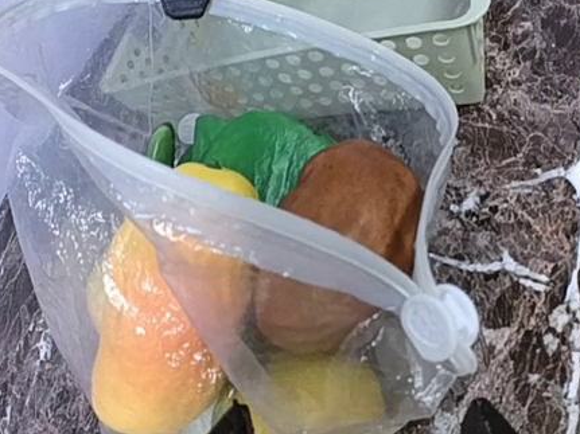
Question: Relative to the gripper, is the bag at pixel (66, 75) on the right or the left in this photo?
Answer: left

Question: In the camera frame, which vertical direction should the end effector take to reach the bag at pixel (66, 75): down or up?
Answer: up

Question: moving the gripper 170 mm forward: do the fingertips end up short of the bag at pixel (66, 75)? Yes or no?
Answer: no

